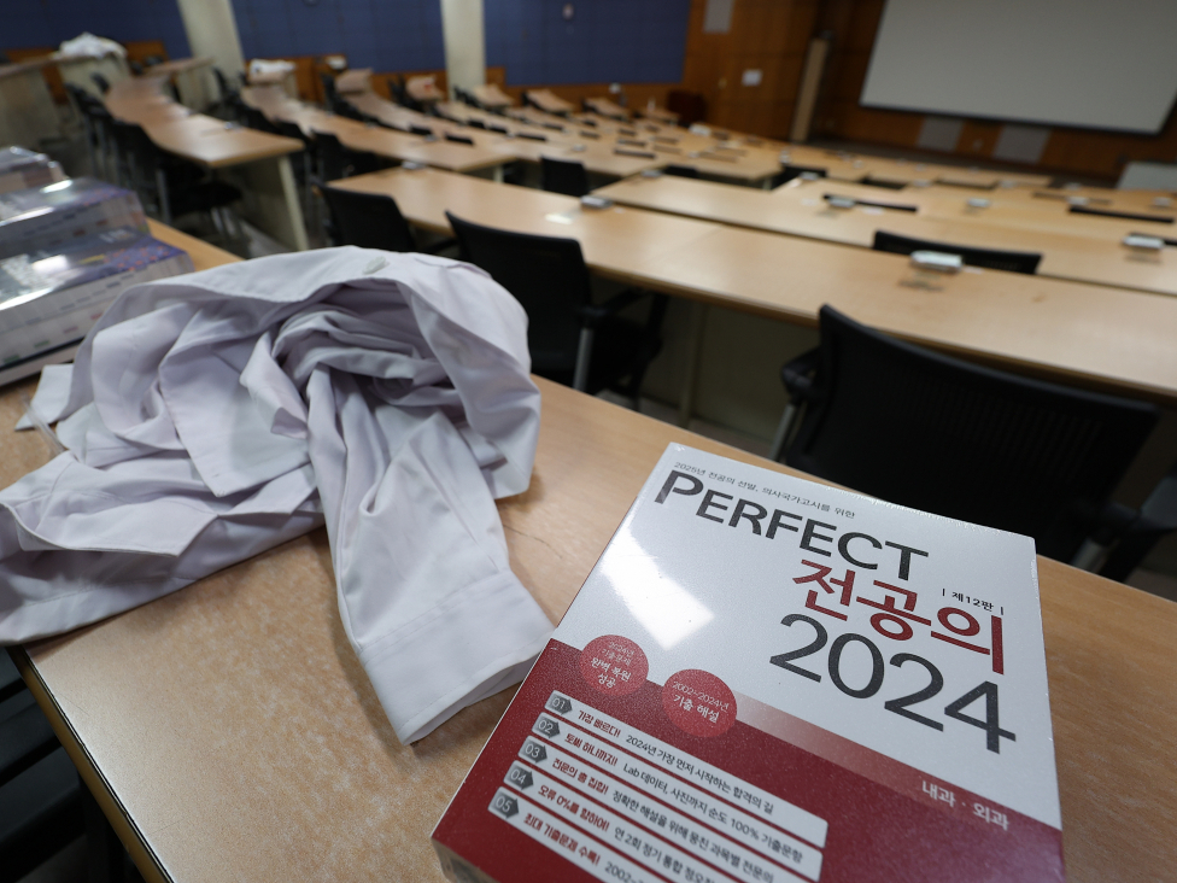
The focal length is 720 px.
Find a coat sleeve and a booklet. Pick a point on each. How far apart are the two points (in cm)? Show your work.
Coat sleeve: pixel (417, 559), depth: about 45.9 cm
Booklet: pixel (777, 736), depth: about 30.4 cm
Difference across the image: about 17.9 cm
Depth difference = 45.9 - 30.4 = 15.5 cm
Distance = sqrt(difference across the image^2 + depth difference^2) = sqrt(17.9^2 + 15.5^2) = 23.7 cm
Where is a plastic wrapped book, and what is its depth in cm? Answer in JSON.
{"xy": [31, 302], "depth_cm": 68.6}
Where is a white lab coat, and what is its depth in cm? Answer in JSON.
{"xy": [280, 461], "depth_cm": 52.4}
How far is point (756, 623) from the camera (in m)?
0.340
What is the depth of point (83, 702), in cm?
41.3
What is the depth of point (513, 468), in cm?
52.8
